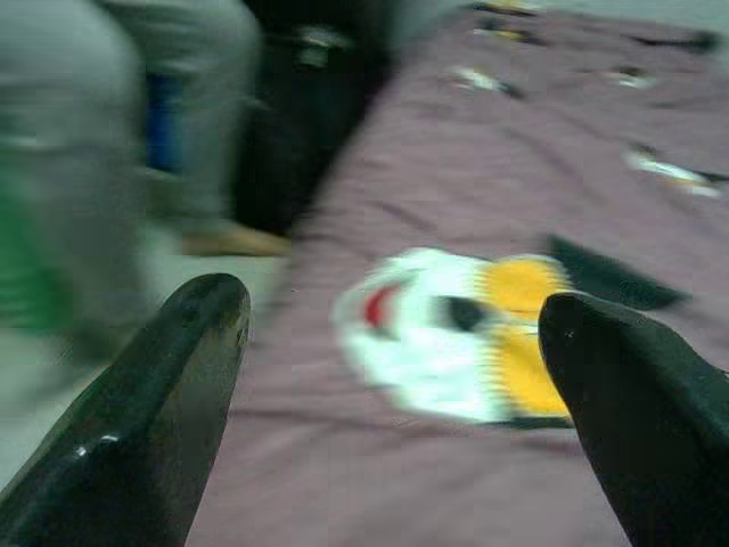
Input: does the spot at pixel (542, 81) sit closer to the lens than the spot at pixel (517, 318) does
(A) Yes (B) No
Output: B
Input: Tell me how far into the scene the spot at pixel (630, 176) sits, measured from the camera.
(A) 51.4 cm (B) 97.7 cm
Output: A
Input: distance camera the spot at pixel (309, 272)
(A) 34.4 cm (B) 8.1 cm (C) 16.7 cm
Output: A
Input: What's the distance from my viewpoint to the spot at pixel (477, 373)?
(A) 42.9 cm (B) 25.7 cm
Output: B
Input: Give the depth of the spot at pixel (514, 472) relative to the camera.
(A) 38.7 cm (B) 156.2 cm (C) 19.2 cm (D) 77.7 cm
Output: C
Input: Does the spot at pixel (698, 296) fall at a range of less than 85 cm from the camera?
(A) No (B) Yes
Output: B
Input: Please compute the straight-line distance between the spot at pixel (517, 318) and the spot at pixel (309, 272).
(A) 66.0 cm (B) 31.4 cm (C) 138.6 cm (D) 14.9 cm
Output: D
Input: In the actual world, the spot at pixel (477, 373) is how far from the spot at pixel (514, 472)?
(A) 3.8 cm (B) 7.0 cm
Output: B
